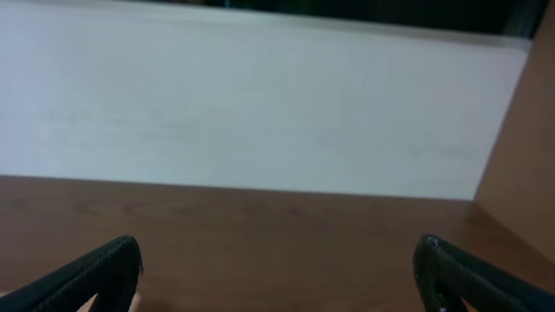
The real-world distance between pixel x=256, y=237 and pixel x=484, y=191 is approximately 56.1 cm.
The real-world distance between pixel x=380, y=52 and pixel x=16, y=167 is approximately 82.5 cm.
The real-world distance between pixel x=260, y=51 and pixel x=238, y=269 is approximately 40.0 cm.
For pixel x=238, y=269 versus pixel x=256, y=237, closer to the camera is pixel x=238, y=269.
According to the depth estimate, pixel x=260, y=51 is 55.6 cm from the camera.
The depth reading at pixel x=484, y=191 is 66.6 cm.
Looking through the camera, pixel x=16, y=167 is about 62.0 cm away.
